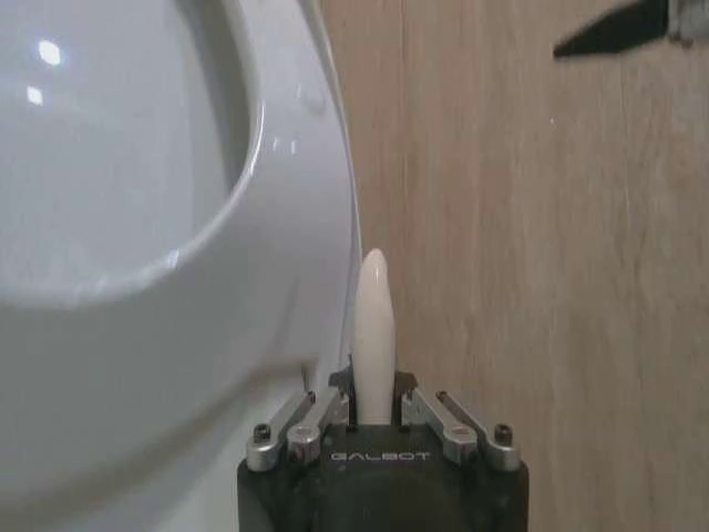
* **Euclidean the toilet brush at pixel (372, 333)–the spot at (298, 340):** 9.6 centimeters
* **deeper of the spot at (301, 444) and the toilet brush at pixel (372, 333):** the toilet brush at pixel (372, 333)
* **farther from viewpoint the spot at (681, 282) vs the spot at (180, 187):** the spot at (681, 282)
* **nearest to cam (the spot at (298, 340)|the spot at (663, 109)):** the spot at (298, 340)
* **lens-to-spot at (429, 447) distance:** 12.7 centimeters
